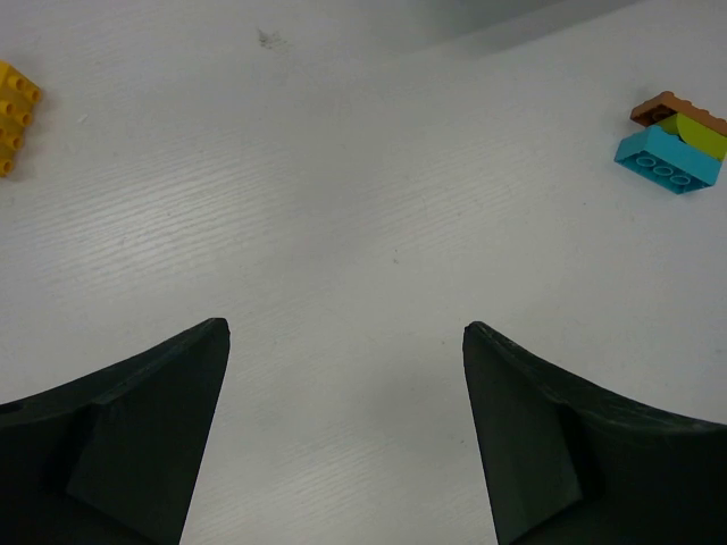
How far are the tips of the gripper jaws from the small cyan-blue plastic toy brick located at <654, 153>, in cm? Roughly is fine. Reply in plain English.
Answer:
My estimate: 30 cm.
